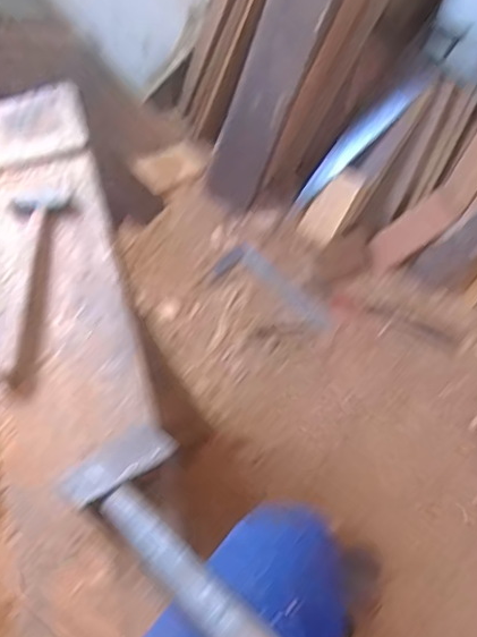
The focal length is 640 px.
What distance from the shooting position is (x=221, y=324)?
4.789ft

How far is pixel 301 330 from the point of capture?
4.755 feet

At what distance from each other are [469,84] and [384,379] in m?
0.65

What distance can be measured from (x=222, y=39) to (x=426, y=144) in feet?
1.84

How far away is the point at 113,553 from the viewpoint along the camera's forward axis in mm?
657

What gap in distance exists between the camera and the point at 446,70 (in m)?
1.40

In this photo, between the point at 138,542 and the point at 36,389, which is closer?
the point at 138,542

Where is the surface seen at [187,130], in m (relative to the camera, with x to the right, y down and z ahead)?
(-0.131, -0.486, 1.776)

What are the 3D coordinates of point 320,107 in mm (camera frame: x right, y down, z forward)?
(186, -469, 1508)

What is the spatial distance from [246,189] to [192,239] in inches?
6.82

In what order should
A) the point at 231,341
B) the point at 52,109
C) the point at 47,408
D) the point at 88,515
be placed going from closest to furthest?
the point at 88,515, the point at 47,408, the point at 52,109, the point at 231,341

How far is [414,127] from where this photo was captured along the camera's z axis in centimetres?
144.8

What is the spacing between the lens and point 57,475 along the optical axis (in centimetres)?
70.8

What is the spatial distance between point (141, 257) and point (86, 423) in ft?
2.75

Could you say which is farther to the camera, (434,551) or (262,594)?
(434,551)

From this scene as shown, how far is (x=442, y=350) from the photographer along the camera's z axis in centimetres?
141.6

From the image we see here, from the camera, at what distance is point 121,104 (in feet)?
5.83

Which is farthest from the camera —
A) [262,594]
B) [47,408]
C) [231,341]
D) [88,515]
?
[231,341]

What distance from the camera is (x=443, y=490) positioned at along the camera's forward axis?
1241 mm

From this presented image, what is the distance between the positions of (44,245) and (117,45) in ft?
3.27

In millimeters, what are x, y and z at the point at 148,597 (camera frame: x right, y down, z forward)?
(-91, 282, 628)

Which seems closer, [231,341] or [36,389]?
[36,389]

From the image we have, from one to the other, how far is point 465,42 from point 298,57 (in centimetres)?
34.5
